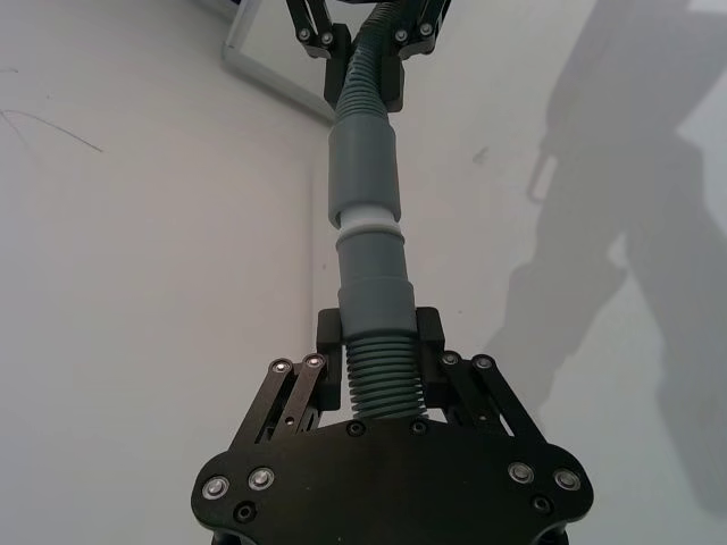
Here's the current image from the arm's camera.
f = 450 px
camera-nearest of the spot at x=691, y=229 and the spot at x=325, y=519	spot at x=325, y=519
camera-nearest of the spot at x=708, y=187 and the spot at x=691, y=350	spot at x=691, y=350
camera-nearest of the spot at x=683, y=447 and the spot at x=626, y=225	spot at x=683, y=447
viewer distance to the spot at x=686, y=161 (cm)	25.3
